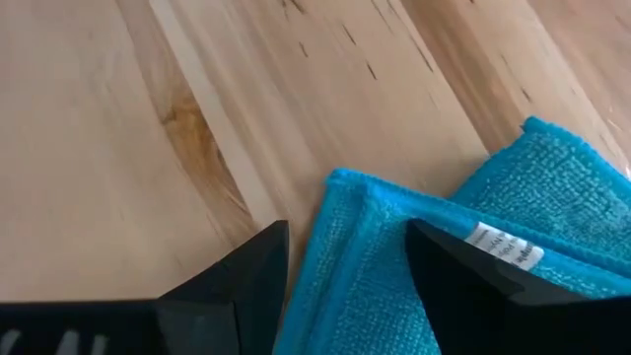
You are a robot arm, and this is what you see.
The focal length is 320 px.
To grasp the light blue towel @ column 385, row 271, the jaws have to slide right.
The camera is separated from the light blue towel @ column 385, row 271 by 4.1 inches.
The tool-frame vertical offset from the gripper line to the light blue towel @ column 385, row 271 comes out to 0.3 inches down.
